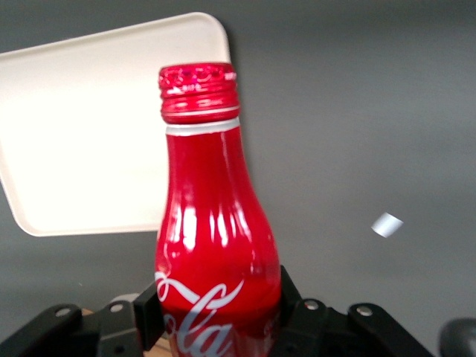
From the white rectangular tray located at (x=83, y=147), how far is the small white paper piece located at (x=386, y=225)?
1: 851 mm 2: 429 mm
2
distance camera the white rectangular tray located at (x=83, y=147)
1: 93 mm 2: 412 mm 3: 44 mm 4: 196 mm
2
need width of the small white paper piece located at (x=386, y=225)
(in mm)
30 mm.
